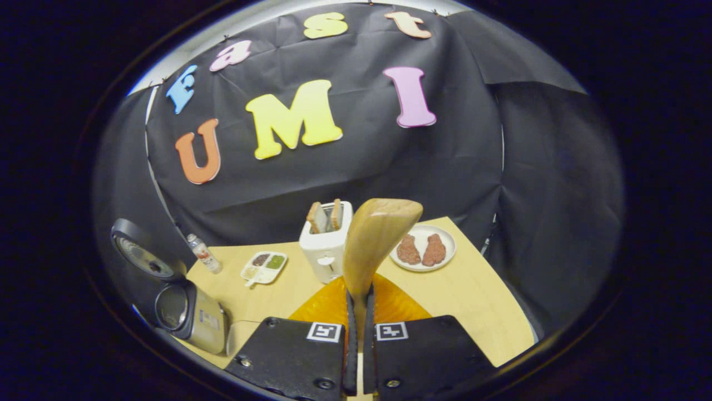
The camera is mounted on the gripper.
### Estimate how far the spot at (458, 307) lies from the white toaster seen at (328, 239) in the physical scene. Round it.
The distance of the white toaster seen at (328, 239) from the spot at (458, 307) is about 14 inches.

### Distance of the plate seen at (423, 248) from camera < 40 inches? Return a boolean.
true

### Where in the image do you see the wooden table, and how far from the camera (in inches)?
(473, 301), 11 inches

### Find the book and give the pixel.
I can't find the book in this picture.

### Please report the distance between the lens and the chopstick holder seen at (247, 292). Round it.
I don't see the chopstick holder anywhere in the frame.

